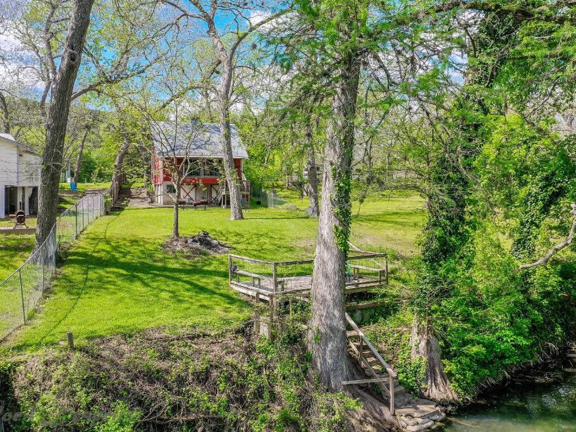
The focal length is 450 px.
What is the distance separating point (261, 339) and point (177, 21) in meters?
19.0

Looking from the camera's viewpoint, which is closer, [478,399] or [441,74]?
[441,74]

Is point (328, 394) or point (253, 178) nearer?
point (328, 394)

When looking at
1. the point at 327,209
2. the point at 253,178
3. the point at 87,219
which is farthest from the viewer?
the point at 253,178

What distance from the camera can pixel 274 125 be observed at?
38.2 feet

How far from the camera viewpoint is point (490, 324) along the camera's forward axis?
13.9 metres

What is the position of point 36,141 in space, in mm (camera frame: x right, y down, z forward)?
(-26136, -7773, 47542)

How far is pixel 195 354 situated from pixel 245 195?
26.6 meters

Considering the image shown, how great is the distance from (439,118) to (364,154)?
1947 mm

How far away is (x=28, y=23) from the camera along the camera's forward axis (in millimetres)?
24942

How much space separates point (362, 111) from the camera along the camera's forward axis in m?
11.8

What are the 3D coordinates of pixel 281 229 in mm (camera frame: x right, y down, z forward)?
(-375, 756, 24664)

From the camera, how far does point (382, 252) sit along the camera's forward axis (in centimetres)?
2052

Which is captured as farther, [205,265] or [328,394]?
[205,265]

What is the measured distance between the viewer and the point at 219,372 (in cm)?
1127

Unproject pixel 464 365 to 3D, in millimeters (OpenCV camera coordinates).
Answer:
(5152, 4356, 13159)

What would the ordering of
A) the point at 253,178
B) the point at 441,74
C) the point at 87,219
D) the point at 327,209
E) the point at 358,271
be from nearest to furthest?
the point at 441,74
the point at 327,209
the point at 358,271
the point at 87,219
the point at 253,178

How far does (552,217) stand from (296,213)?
57.0 feet

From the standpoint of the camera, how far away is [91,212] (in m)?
25.7

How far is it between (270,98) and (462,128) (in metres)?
5.35

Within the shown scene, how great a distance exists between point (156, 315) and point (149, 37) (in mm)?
15012

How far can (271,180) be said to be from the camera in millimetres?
20418

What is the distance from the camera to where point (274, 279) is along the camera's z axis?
537 inches
